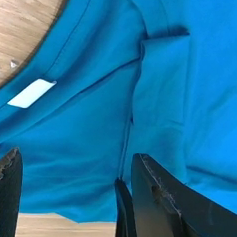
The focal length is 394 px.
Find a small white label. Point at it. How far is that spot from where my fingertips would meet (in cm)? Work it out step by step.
Where the fingertips would meet: at (79, 155), depth: about 14.9 cm
Small white label: at (32, 93), depth: about 23.8 cm
Forward = object depth - fingertip depth = 23.8 - 14.9 = 8.9 cm
Right of the fingertips: about -3.0 cm
Down from the fingertips: about -2.7 cm
Straight-line distance = sqrt(forward^2 + right^2 + down^2) = sqrt(8.9^2 + (-3.0)^2 + (-2.7)^2) = 9.8 cm
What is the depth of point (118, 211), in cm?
34.8
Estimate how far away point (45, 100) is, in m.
0.250
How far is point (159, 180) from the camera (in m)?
0.108
